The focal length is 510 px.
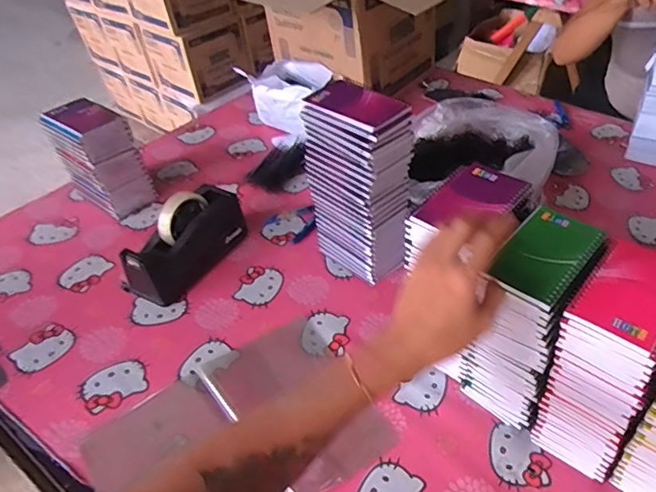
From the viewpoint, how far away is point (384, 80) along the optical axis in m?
1.234

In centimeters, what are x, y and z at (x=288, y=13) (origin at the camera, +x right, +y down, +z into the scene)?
(-8.5, -55.5, 127.6)

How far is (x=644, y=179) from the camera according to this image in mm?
983

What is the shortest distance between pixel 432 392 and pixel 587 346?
26.7 centimetres

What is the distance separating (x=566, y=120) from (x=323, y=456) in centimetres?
96.2

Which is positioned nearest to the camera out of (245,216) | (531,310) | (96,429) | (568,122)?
(531,310)

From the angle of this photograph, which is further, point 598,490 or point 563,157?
point 563,157

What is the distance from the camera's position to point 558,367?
0.502 meters

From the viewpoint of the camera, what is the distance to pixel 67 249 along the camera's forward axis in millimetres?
1019

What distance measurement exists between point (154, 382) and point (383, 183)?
423 mm

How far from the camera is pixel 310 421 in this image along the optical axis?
40.5cm

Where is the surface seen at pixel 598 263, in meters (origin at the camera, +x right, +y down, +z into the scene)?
(0.278, 0.018, 0.492)

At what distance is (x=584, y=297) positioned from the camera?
1.524 feet

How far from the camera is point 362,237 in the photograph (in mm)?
782

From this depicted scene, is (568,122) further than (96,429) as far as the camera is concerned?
Yes

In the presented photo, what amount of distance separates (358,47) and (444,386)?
0.774 metres

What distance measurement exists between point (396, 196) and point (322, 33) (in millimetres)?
598

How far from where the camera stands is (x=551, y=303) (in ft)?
1.498

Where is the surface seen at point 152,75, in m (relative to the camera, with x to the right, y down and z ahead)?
(-0.829, -0.827, 2.699)

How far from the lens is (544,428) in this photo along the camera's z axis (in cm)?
57.8

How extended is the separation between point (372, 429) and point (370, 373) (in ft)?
0.880

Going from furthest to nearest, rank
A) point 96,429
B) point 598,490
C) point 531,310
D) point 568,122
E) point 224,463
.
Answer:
point 568,122
point 96,429
point 598,490
point 531,310
point 224,463

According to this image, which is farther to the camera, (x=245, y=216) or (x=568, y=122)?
(x=568, y=122)
